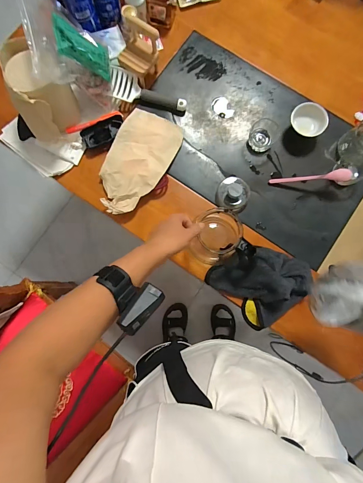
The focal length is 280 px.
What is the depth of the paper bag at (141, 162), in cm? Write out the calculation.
Edges: (161, 117), (109, 213)
True size ≈ 26.2 cm
Size in the image = √((161 − 109)² + (213 − 117)²) = 109 px
Distance = focal length × true size / size in the image = 280 × 26.2 / 109 = 67.3 cm
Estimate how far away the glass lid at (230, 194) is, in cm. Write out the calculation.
Edges: (239, 178), (227, 210)
True size ≈ 8.1 cm
Size in the image = √((239 − 227)² + (210 − 178)²) = 34 px
Distance = focal length × true size / size in the image = 280 × 8.1 / 34 = 66.7 cm
